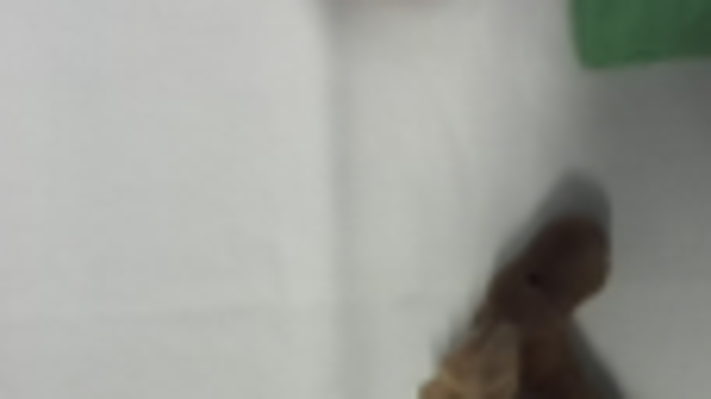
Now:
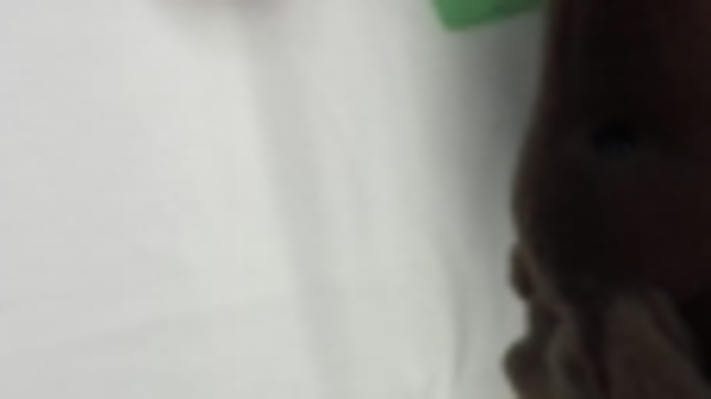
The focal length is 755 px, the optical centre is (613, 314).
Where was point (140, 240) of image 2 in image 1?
[244, 225]
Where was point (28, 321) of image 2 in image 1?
[121, 286]
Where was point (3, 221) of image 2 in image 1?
[118, 186]
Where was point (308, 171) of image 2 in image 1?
[420, 183]
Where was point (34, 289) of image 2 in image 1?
[133, 257]
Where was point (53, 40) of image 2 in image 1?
[201, 21]
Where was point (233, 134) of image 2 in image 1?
[354, 136]
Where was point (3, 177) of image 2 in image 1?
[127, 144]
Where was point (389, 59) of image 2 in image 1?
[520, 85]
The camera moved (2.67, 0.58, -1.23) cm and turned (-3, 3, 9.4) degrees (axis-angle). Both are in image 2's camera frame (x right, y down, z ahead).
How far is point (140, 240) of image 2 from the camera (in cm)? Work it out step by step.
Match in image 1: (244, 225)
Lens distortion: small
With the camera's turn undone = (244, 225) rotated by (3, -3, -9.4) degrees = (178, 249)
Disparity in x = 178 - 140 = 38 px
Pixels from centre = 178 - 613 = -435 px
Depth = (focal length · move right - pixels from centre · move ahead) / disparity = (755 · 2.67 - (-435) · (-1.23)) / 38 = (2015.85 - 535.05) / 38 = 1480.8 / 38 = 39.0 cm
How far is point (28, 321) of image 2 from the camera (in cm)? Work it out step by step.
Match in image 1: (121, 286)
Lens distortion: small
With the camera's turn undone = (121, 286) rotated by (3, -3, -9.4) degrees = (61, 332)
Disparity in x = 61 - 28 = 33 px
Pixels from centre = 61 - 613 = -552 px
Depth = (focal length · move right - pixels from centre · move ahead) / disparity = (755 · 2.67 - (-552) · (-1.23)) / 33 = (2015.85 - 678.96) / 33 = 1336.89 / 33 = 40.5 cm
